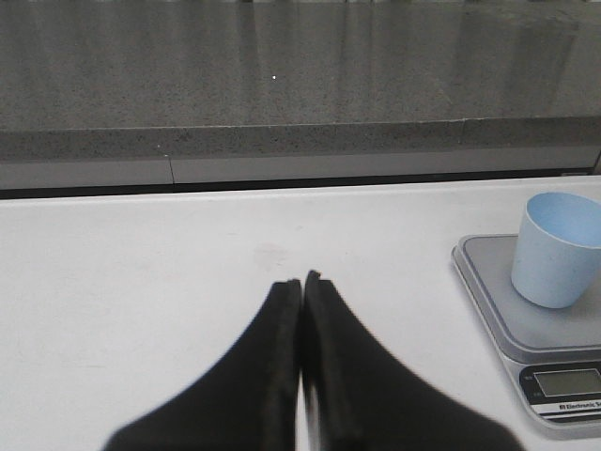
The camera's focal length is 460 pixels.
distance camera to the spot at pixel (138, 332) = 42.5 centimeters
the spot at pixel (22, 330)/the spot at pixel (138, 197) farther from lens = The spot at pixel (138, 197)
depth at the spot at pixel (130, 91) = 63.0 centimeters
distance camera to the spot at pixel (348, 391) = 6.9 centimeters
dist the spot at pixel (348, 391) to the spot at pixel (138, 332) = 40.0 centimeters
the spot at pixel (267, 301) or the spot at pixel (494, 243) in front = The spot at pixel (267, 301)
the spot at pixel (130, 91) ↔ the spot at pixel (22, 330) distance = 33.9 centimeters
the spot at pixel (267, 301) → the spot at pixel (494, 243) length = 42.7 centimeters
